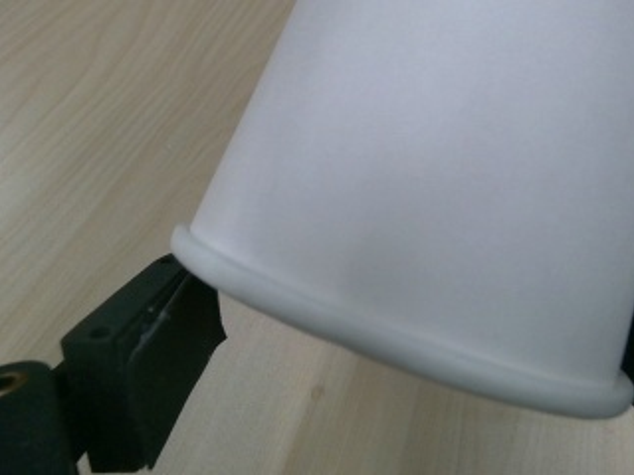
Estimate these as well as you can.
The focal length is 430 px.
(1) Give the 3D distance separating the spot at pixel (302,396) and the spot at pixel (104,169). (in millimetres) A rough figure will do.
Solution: 164mm
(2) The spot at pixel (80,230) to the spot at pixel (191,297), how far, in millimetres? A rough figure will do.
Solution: 173mm
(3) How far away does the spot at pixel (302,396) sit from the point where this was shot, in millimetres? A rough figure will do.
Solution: 190mm
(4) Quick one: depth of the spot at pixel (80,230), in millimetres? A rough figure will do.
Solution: 226mm
